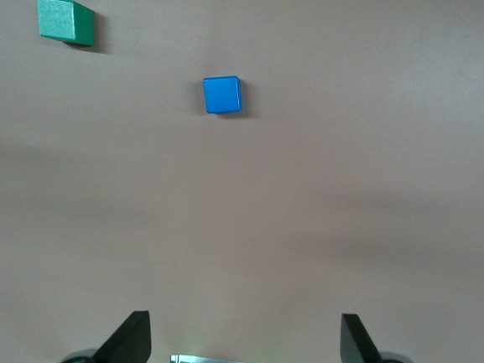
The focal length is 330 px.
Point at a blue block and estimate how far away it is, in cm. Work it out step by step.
Position in the image: (223, 94)
Edge pixels: (221, 76), (224, 113)
Apparent span = √((224 − 221)² + (113 − 76)²) = 37 px
Actual span ≈ 5.2 cm
Distance = focal length × actual span / apparent span = 330 × 5.2 / 37 = 46.4 cm
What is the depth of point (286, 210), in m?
0.579
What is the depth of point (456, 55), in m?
0.505
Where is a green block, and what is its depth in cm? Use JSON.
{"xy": [65, 21], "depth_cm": 44.0}
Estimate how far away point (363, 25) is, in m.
0.490
